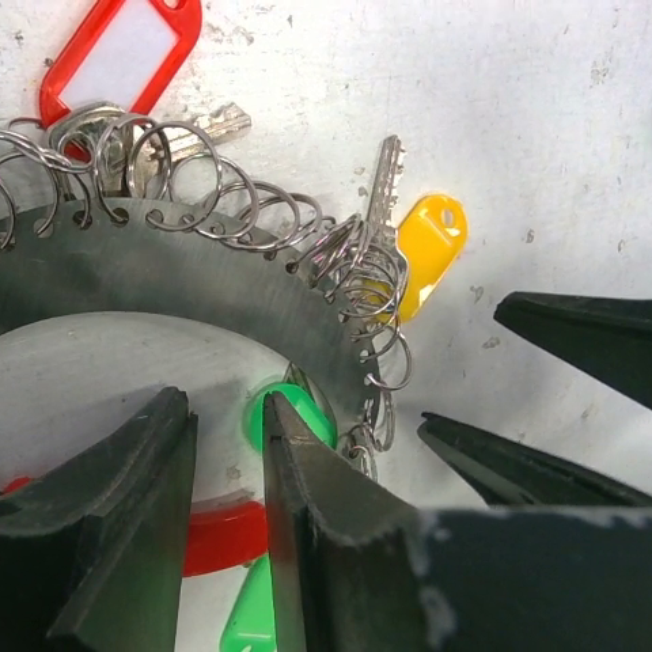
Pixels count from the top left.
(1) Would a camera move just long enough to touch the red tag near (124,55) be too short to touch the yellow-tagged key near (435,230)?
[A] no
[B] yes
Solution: [B]
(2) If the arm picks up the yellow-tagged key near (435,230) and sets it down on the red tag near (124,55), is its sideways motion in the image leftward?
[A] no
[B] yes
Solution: [B]
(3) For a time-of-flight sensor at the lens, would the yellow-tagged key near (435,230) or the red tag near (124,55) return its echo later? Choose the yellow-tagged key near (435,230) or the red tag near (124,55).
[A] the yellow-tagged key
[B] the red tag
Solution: [A]
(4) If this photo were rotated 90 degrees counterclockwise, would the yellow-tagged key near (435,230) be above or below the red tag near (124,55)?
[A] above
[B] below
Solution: [A]
